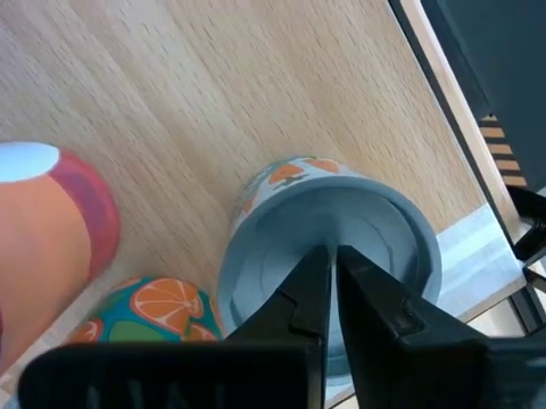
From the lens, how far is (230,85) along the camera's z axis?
15.1 cm

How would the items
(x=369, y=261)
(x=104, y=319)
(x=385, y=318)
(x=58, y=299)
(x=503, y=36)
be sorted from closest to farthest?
(x=385, y=318) < (x=369, y=261) < (x=58, y=299) < (x=104, y=319) < (x=503, y=36)

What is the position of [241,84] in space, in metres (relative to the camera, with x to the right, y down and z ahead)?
(-0.012, -0.048, 0.151)

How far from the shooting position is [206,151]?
15.6 centimetres

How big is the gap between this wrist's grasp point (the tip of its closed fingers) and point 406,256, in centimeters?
2.6

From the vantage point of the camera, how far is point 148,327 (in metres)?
0.13

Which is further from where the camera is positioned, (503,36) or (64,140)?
(503,36)

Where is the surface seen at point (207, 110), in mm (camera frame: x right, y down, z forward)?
(-26, -38, 153)

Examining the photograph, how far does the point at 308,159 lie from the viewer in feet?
0.49

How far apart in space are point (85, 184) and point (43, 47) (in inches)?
2.19

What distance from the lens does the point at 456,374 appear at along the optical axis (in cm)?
4.0

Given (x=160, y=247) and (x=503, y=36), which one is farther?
(x=503, y=36)

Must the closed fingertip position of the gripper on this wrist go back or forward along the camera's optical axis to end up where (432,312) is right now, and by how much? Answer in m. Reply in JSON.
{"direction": "back", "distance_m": 0.043}

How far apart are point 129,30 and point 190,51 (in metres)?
0.02

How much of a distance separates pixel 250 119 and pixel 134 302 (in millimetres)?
84

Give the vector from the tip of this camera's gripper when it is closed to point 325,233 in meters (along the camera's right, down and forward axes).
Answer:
(-0.004, -0.009, 0.007)

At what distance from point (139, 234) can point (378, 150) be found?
108 millimetres

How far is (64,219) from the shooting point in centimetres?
11.7

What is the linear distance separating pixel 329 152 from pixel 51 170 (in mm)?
102

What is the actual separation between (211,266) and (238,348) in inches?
5.21

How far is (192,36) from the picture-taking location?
0.482 ft

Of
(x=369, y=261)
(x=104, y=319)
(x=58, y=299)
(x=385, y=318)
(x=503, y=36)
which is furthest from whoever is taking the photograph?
(x=503, y=36)

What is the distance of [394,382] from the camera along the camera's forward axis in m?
0.06

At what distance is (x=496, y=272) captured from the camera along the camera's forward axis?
17.3 cm

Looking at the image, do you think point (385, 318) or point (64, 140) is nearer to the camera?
point (385, 318)

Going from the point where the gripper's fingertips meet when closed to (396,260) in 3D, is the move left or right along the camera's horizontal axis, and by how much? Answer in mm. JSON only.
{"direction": "right", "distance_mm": 20}

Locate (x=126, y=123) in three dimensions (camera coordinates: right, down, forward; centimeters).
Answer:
(-5.8, -3.2, 15.3)
